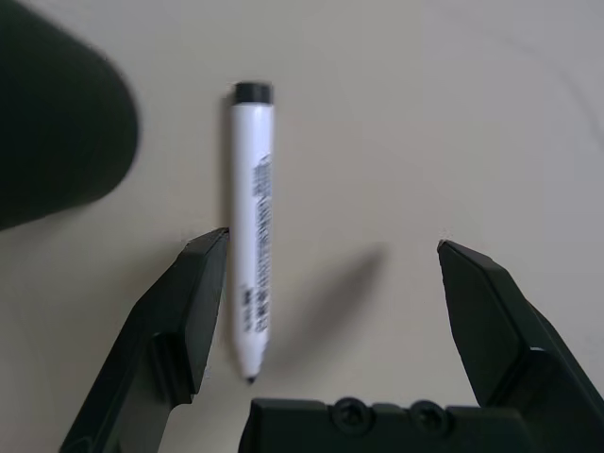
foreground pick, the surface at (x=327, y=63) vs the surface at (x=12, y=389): the surface at (x=327, y=63)
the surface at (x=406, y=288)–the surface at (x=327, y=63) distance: 0.090 metres
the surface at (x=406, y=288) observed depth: 0.148 metres
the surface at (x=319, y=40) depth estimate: 0.129 metres
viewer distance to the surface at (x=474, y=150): 0.137 metres
